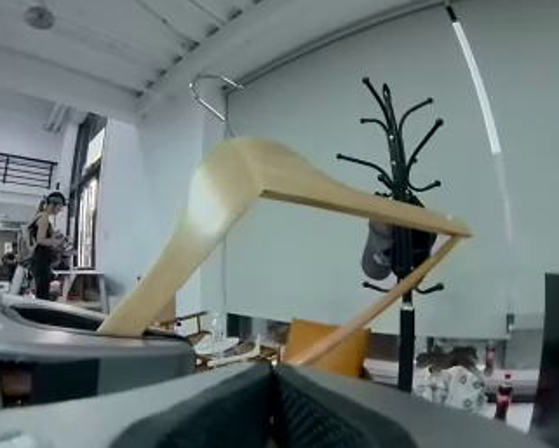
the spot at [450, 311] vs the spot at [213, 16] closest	the spot at [450, 311]
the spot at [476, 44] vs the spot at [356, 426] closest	the spot at [356, 426]
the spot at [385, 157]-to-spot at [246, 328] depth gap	0.8 m
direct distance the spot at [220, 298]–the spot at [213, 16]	2.1 m
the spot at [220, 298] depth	1.9 m
